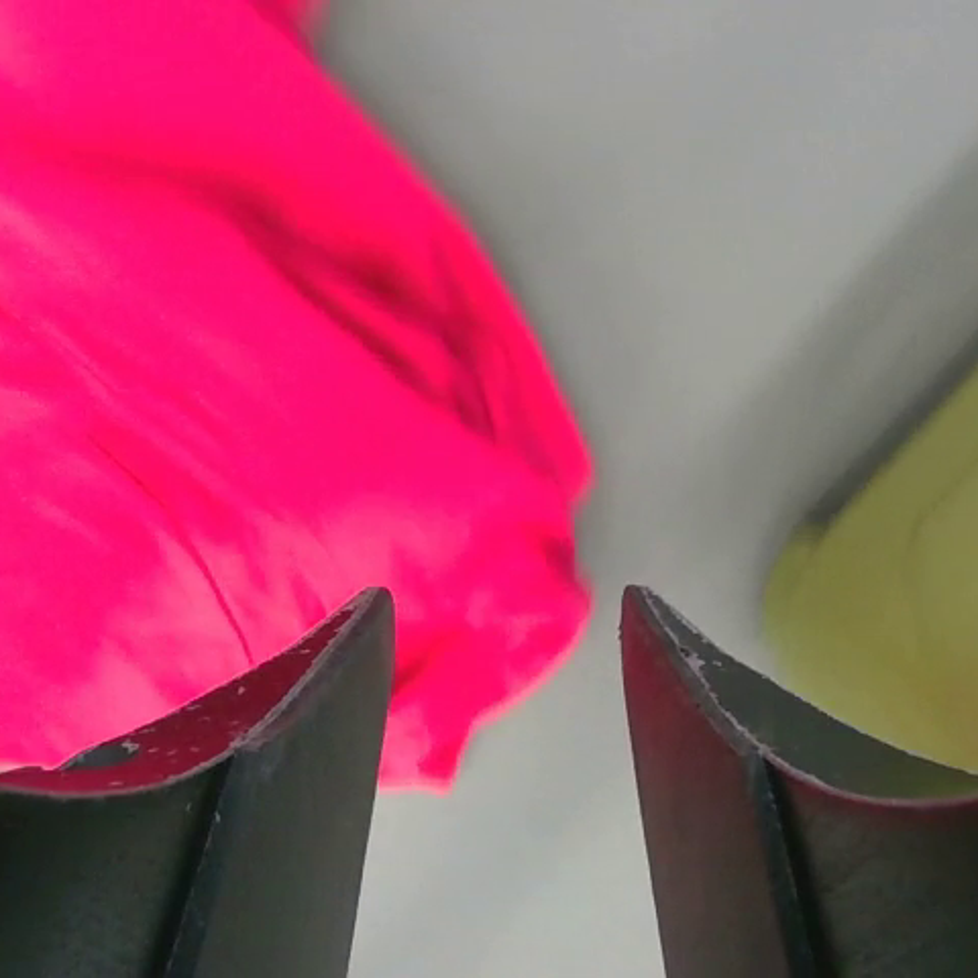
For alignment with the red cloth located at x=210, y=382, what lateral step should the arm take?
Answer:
8.2 cm left
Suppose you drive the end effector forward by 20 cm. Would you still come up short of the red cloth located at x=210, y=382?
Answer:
no
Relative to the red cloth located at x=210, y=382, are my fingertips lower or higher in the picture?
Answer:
lower
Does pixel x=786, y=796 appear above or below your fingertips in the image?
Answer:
below
